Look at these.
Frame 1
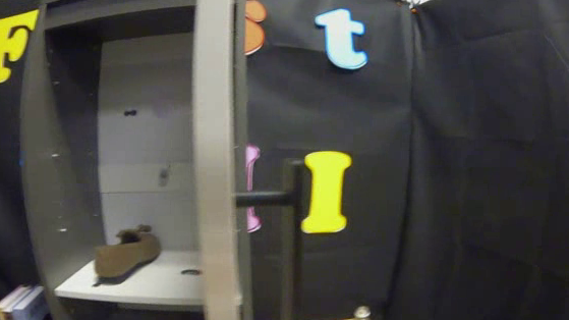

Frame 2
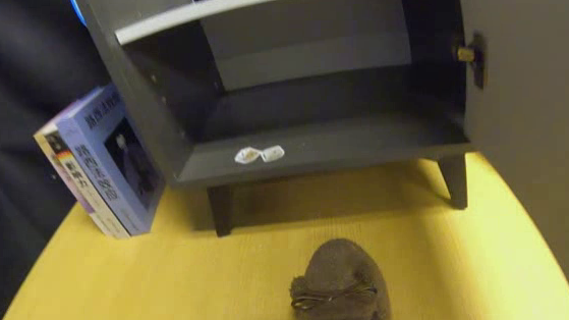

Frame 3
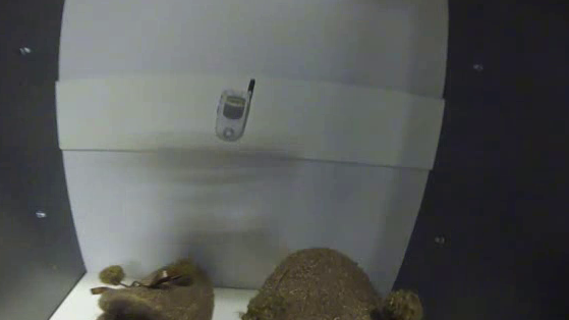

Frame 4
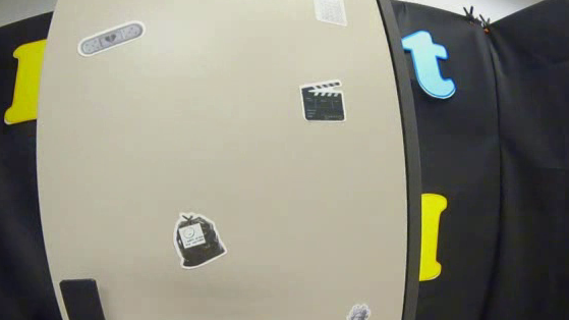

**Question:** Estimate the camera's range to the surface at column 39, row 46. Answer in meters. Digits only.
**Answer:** 0.77

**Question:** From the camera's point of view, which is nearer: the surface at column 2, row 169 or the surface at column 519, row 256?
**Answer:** surface at column 2, row 169

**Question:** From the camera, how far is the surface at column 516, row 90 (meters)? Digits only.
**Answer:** 0.97

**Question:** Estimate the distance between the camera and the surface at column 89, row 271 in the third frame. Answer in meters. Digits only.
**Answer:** 0.31

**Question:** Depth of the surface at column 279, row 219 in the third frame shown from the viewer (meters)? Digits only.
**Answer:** 0.30

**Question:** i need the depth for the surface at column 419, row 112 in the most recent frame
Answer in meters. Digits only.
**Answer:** 1.01

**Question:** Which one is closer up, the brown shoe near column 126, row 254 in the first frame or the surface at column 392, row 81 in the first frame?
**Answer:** brown shoe near column 126, row 254 in the first frame

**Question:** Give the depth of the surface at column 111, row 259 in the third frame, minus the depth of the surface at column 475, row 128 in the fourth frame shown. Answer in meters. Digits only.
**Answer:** -0.72

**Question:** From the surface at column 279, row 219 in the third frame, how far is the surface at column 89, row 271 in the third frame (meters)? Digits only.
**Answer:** 0.23

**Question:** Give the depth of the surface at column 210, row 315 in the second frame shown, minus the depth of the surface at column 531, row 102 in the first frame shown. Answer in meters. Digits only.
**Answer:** -0.42

